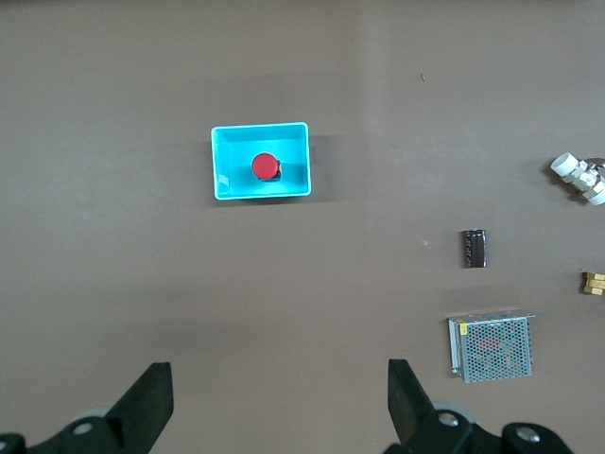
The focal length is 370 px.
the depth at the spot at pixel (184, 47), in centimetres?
About 60.5 cm
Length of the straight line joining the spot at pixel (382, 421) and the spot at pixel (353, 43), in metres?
About 0.642 m
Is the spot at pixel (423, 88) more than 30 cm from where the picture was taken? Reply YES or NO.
YES
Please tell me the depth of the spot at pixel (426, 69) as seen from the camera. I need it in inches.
About 23.7 in
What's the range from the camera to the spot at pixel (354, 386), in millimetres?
About 627 mm
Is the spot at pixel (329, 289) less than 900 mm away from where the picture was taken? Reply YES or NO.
YES
